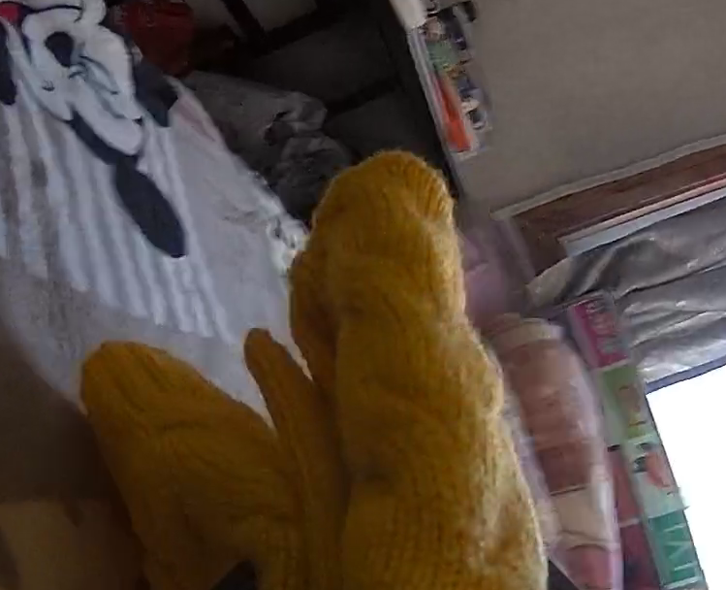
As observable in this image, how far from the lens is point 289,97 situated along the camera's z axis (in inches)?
58.92

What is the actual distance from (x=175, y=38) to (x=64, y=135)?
1.353 metres

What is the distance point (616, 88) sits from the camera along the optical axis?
1749 mm

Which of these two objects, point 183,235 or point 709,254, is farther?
point 709,254

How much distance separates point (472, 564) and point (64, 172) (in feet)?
0.878

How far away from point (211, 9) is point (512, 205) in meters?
0.898

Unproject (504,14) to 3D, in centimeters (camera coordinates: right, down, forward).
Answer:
(37.3, -78.1, 185.6)

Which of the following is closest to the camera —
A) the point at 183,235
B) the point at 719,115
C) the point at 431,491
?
the point at 431,491

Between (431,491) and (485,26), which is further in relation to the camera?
(485,26)

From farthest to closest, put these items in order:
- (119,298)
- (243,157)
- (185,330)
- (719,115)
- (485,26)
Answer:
(485,26) > (719,115) > (243,157) > (185,330) > (119,298)

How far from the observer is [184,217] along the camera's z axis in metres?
0.431

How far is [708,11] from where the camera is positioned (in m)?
1.730

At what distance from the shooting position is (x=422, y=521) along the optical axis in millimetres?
105

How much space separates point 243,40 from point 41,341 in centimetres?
176.2

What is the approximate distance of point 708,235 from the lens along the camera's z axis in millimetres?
1495

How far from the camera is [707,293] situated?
147.3 centimetres

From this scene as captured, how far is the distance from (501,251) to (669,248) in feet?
1.285

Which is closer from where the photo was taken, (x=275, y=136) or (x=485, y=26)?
(x=275, y=136)

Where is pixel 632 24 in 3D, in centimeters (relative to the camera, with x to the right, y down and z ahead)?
(70.9, -75.5, 177.2)

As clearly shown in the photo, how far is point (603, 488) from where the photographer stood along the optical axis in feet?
4.044

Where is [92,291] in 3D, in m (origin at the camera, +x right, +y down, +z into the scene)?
(-0.112, -0.004, 0.285)

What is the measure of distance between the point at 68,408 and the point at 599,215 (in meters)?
1.580

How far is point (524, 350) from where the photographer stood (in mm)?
1263
